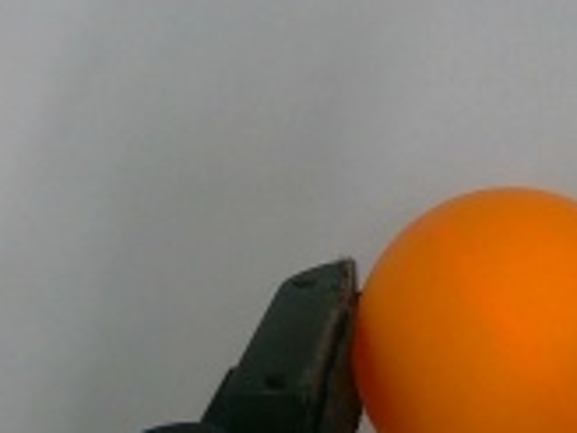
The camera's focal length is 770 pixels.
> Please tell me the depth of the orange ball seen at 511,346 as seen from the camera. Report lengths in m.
About 0.071 metres.
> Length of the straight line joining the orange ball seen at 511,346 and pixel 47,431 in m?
About 0.102 metres.
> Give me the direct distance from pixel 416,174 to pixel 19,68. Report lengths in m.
About 0.087 metres.
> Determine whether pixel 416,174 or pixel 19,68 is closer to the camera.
Pixel 416,174.
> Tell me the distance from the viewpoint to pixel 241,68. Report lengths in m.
About 0.162 metres.
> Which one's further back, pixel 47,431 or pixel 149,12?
Pixel 149,12.
